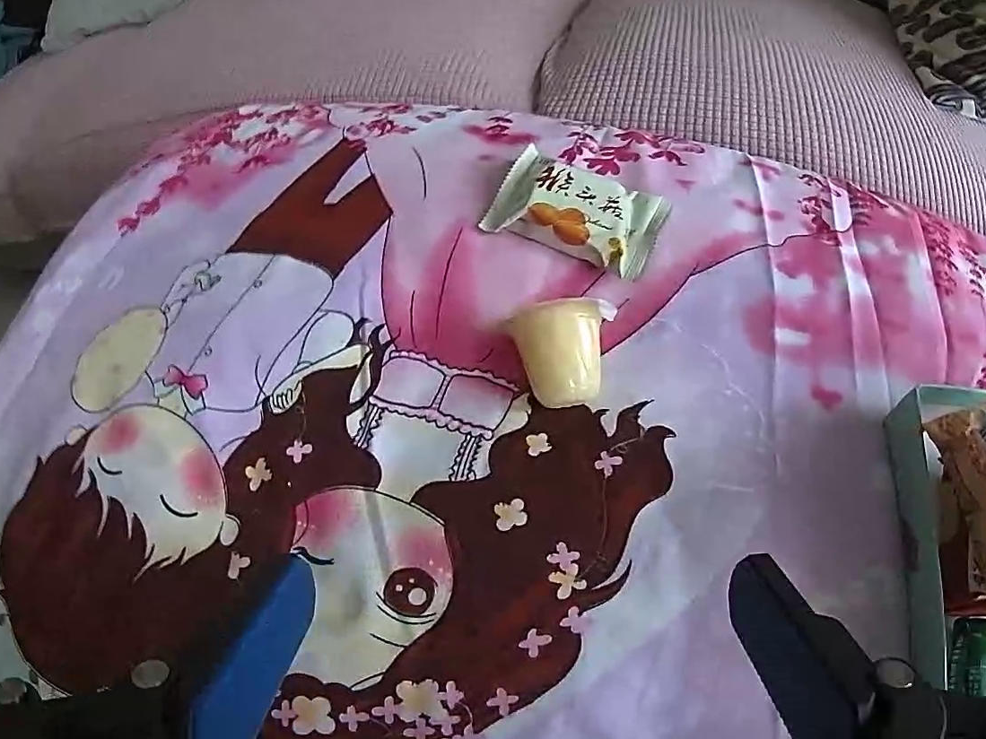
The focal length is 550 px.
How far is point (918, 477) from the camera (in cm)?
17.8
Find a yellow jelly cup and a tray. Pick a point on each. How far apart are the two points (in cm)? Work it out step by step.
Yellow jelly cup: pixel (562, 352), depth ≈ 20.6 cm
Tray: pixel (903, 461), depth ≈ 19.1 cm
Difference across the image ≈ 15.3 cm
Depth difference = 20.6 - 19.1 = 1.5 cm
Straight-line distance = sqrt(difference across the image^2 + depth difference^2) = sqrt(15.3^2 + 1.5^2) = 15.4 cm
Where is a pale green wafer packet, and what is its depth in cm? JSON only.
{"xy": [573, 208], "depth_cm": 25.2}
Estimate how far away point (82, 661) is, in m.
0.162
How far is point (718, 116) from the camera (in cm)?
33.6
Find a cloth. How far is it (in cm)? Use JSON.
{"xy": [700, 689], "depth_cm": 16.7}
